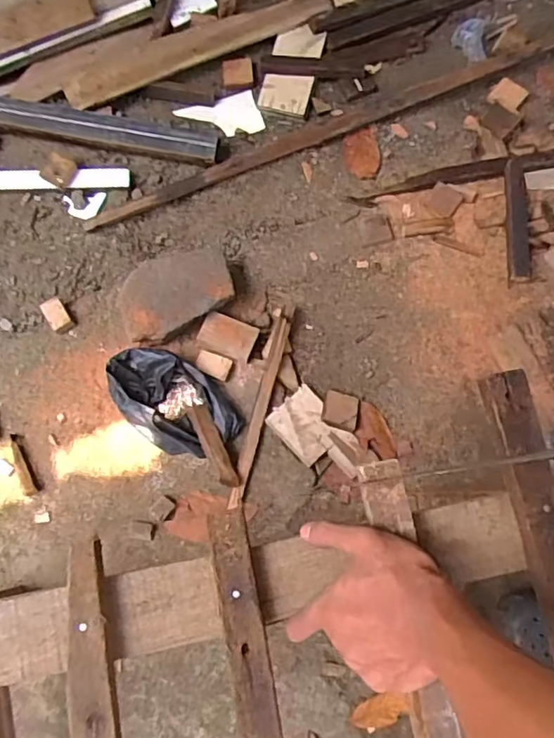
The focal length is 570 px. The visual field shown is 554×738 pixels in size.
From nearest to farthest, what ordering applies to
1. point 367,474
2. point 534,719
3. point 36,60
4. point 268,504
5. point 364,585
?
point 534,719
point 364,585
point 367,474
point 268,504
point 36,60

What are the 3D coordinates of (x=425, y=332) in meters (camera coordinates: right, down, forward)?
(0.271, -0.066, 1.032)

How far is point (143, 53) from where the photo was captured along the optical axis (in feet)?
3.58

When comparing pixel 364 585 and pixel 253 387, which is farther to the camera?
pixel 253 387

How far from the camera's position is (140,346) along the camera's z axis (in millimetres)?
978

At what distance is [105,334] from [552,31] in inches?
42.33

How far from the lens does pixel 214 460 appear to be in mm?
942

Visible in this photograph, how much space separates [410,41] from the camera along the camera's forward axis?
1136 millimetres

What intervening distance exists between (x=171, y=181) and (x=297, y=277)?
12.74 inches

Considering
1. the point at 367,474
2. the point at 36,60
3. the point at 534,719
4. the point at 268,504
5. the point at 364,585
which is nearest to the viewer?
the point at 534,719

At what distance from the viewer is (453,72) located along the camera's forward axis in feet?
3.67

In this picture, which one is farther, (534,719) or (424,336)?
(424,336)

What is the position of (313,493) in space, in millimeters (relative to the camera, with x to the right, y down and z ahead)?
(62, 213, 965)

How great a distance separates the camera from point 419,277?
105.4cm

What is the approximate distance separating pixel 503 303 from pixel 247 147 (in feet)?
1.87

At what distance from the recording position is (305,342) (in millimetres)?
1039

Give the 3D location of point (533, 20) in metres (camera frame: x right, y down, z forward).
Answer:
(0.524, -0.710, 1.152)

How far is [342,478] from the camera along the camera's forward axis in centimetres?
98.6

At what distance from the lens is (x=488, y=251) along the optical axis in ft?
3.50

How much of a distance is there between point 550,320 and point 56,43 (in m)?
1.07

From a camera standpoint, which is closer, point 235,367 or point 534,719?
point 534,719

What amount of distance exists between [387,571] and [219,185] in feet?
2.84

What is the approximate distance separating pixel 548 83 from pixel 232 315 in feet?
2.58
